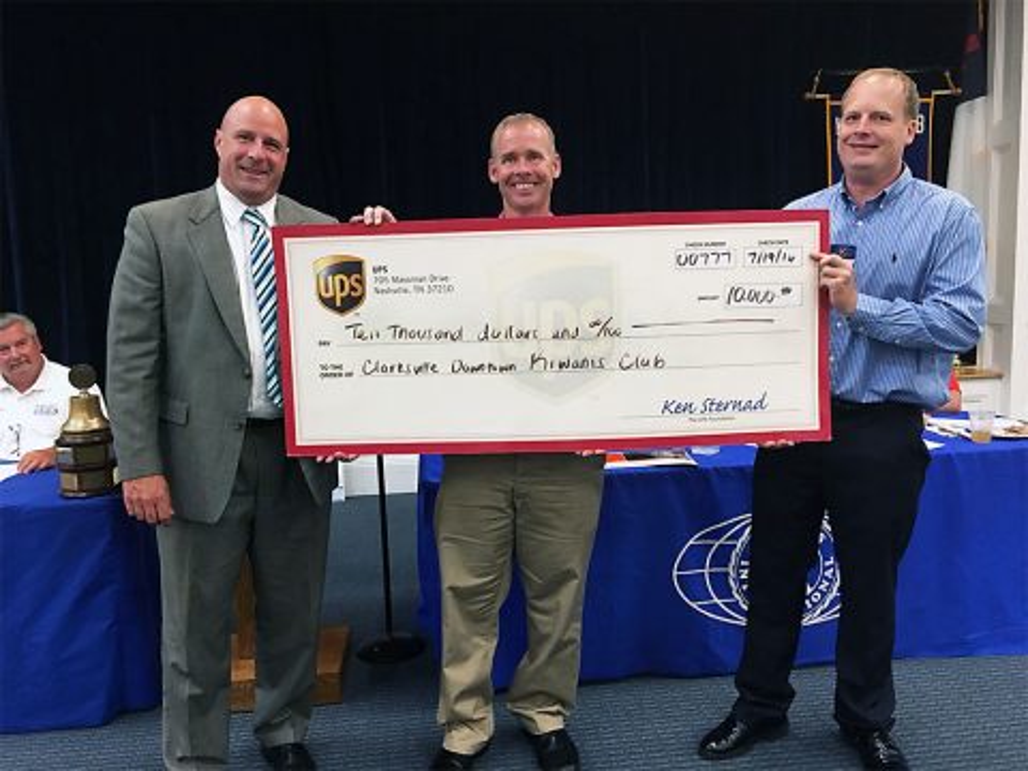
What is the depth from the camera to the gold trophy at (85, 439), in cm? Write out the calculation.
Edge pixels: (74, 364), (89, 497)
Actual span across the view ≈ 37.0 cm
Span in the image = √((89 - 74)² + (497 - 364)²) = 134 px
Focal length ≈ 800 px
Distance = focal length · actual span / span in the image = 800 · 37.0 / 134 = 220.9 cm
